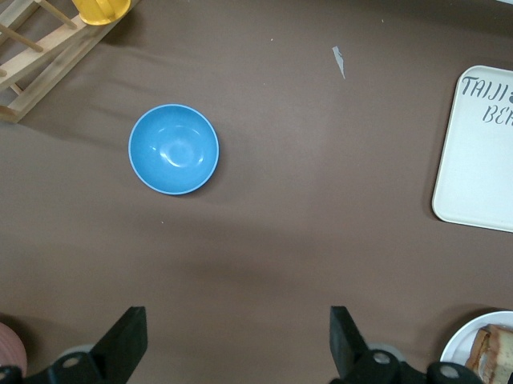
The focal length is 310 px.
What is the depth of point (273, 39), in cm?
50.2
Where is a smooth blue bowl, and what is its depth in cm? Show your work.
Position in the image: (173, 144)
Edge pixels: (128, 149), (218, 149)
Span in the image = 218 - 128 = 90 px
Physical span ≈ 13.2 cm
Distance from the camera = focal length · physical span / span in the image = 310 · 13.2 / 90 = 45.5 cm
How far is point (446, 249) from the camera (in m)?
0.542
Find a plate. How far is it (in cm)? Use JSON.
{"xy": [457, 351], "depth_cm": 54.9}
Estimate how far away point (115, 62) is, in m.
0.498
